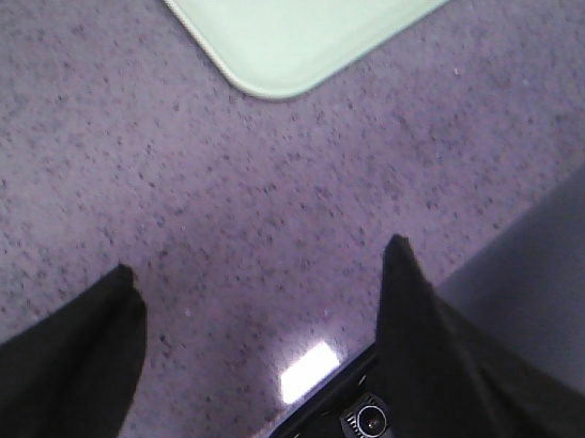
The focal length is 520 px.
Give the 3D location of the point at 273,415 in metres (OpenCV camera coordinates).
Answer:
(-0.009, 0.091, 0.250)

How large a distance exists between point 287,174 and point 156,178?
0.069 metres

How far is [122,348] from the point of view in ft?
0.333

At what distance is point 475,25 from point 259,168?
16.8 cm

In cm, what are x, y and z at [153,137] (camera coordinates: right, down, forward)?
(-7.4, -4.4, 27.6)

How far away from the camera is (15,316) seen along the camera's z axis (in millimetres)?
244

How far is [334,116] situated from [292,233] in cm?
7.3

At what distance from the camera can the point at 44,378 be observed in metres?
0.073

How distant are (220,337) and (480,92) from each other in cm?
20.5

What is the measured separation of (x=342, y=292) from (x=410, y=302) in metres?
0.166

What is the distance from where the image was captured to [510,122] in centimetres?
31.1

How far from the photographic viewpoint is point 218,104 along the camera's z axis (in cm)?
28.7

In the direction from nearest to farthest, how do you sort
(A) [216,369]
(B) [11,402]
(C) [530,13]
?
1. (B) [11,402]
2. (A) [216,369]
3. (C) [530,13]

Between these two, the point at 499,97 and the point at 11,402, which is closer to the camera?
the point at 11,402

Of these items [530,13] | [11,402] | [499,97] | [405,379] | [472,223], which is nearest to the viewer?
[11,402]

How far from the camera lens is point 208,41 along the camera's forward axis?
0.952ft

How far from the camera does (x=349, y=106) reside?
0.298 meters

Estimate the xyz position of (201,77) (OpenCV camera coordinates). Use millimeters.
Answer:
(-51, -80, 289)

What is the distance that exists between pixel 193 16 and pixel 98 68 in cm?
6.1

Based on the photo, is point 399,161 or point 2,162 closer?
point 2,162

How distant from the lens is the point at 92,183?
265mm

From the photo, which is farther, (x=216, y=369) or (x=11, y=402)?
(x=216, y=369)

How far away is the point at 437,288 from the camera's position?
0.277 m
